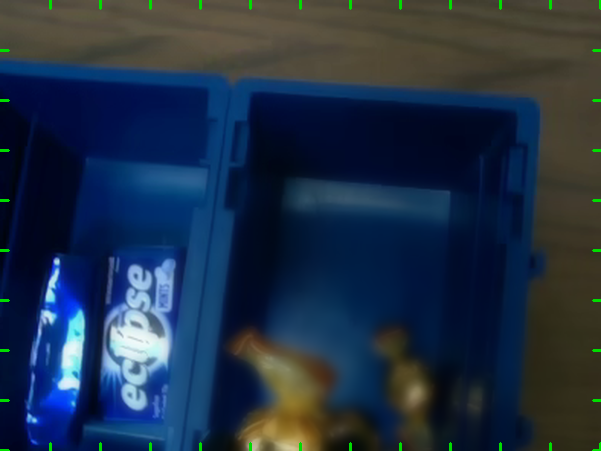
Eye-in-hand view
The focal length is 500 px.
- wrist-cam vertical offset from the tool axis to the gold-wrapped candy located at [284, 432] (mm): up by 9
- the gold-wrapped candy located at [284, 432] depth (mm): 87
